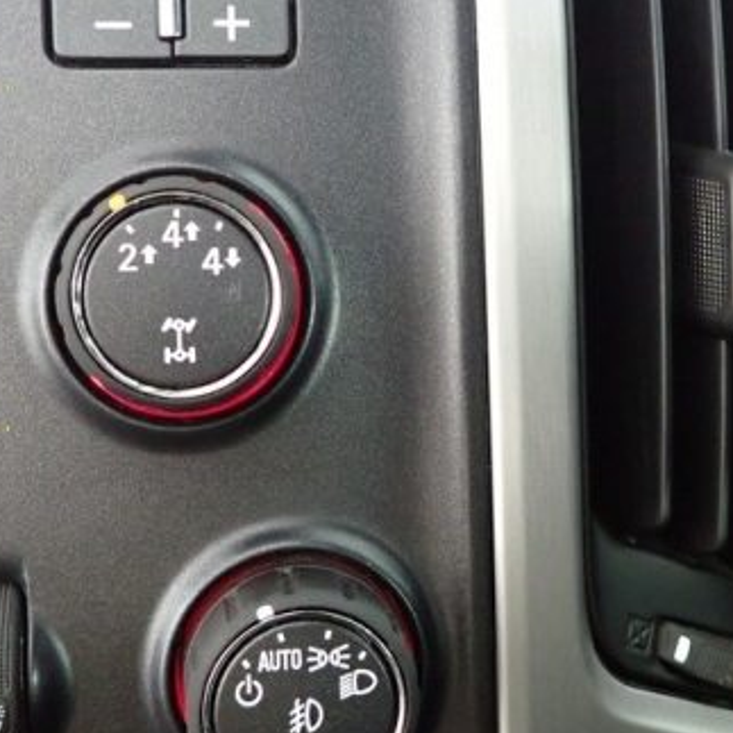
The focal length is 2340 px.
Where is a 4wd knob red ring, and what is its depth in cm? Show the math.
Location: (180, 300)
Opposite edges: (55, 271), (305, 327)
Span in the image = sqrt((305 - 55)**2 + (327 - 271)**2) = 256 px
Real span ~ 4.4 cm
Distance from the camera = focal length * real span / span in the image = 2340 * 4.4 / 256 = 40.2 cm
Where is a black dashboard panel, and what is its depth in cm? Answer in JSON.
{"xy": [10, 384], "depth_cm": 41.2}
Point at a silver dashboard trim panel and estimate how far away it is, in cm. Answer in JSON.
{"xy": [563, 709], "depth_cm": 42.2}
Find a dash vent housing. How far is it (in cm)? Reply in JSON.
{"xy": [691, 237], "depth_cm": 43.8}
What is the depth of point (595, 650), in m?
0.426
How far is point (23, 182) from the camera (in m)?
0.411
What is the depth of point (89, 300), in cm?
40.3
